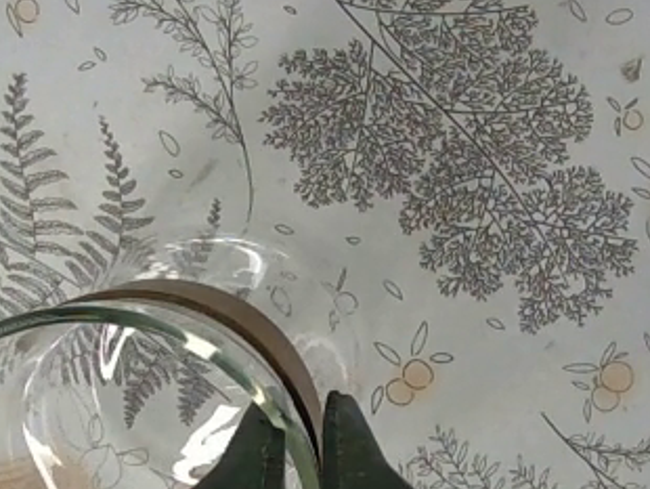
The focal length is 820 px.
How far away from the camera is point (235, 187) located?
25.3 cm

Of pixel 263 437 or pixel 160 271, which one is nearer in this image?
pixel 263 437

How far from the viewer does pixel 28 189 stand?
10.11 inches

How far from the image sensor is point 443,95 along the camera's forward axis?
24.8cm

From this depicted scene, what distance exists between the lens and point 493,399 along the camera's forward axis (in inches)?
10.01

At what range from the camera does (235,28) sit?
24.9cm

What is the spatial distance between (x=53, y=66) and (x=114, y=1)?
1.07 inches

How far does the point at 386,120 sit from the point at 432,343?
69mm

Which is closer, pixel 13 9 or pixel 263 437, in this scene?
pixel 263 437

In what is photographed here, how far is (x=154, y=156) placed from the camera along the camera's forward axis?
25.4 cm

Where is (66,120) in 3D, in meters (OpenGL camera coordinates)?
(-0.080, 0.038, -0.254)

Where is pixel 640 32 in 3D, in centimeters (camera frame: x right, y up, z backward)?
(9.1, 6.1, -24.3)

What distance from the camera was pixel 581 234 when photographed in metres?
0.249

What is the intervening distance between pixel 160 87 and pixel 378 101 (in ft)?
0.216

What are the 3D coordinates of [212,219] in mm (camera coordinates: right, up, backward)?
(-35, 7, -254)

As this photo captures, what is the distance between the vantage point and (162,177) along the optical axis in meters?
0.254

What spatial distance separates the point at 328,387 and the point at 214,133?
0.086 meters

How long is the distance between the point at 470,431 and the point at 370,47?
121 mm

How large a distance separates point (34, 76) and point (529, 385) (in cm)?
17.9

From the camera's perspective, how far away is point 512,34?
0.245 metres
